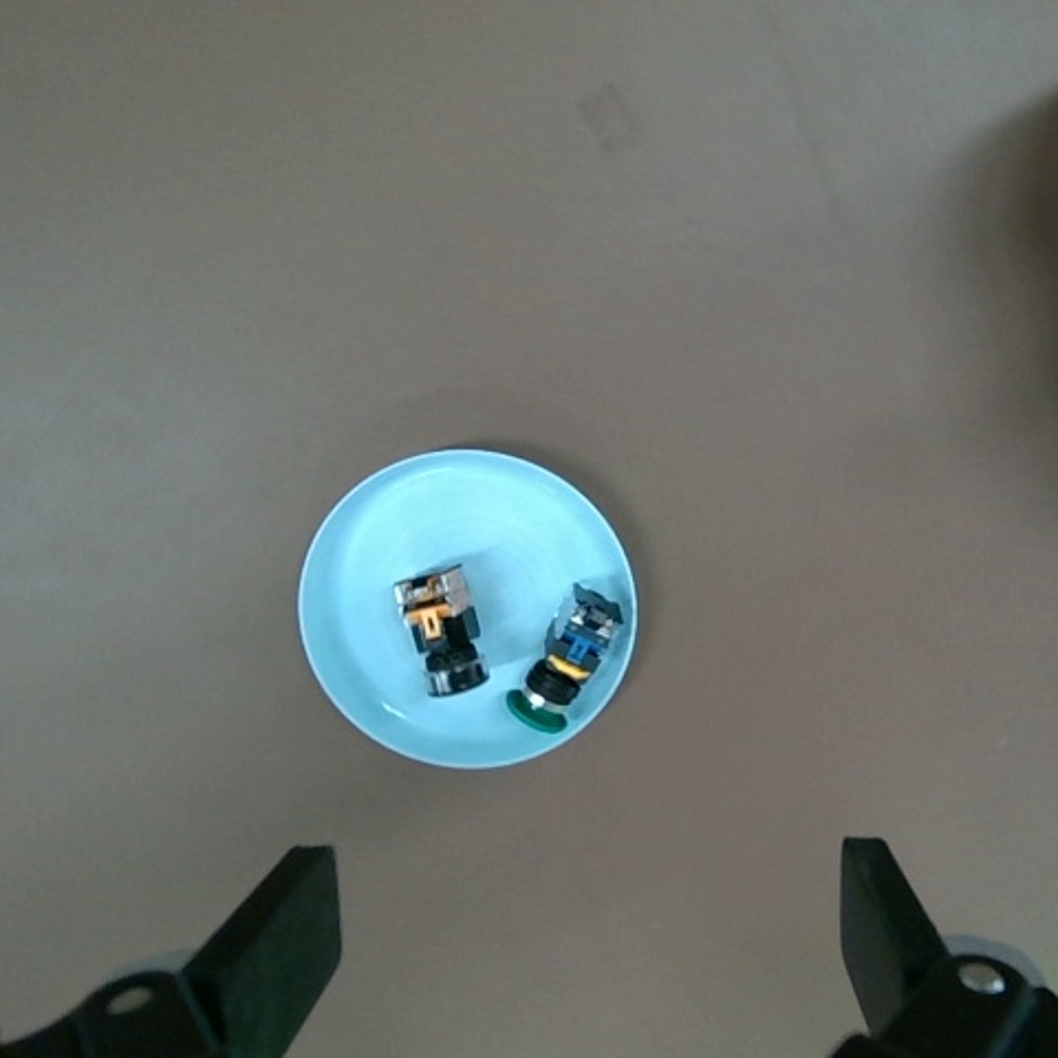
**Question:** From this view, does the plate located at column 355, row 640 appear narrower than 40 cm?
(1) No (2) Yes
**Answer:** 2

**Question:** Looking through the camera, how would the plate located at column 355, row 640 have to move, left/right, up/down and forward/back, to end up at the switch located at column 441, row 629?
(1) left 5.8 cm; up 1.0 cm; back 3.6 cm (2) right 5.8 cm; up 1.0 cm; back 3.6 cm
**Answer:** 2

